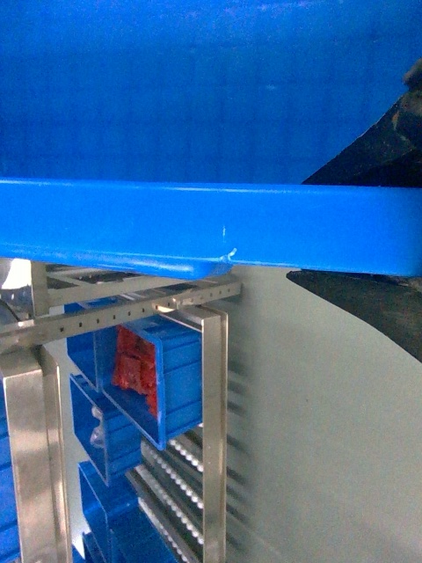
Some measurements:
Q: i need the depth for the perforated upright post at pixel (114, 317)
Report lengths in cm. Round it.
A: 102 centimetres
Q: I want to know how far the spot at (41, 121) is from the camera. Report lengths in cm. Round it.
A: 25 centimetres
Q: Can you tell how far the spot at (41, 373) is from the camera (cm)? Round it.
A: 75 centimetres
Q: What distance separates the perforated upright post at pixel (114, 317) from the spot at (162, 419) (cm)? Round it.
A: 35 centimetres
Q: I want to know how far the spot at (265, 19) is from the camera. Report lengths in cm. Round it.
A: 21 centimetres
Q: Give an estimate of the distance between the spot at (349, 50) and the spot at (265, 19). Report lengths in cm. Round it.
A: 5 centimetres
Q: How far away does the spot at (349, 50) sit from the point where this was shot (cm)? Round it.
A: 20 centimetres
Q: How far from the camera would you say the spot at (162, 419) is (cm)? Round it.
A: 108 centimetres
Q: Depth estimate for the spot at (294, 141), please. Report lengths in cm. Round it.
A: 21 centimetres
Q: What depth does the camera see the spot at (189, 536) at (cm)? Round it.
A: 137 centimetres
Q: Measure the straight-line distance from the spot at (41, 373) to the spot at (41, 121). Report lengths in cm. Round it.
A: 64 centimetres
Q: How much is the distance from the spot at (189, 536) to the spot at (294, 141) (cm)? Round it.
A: 161 centimetres
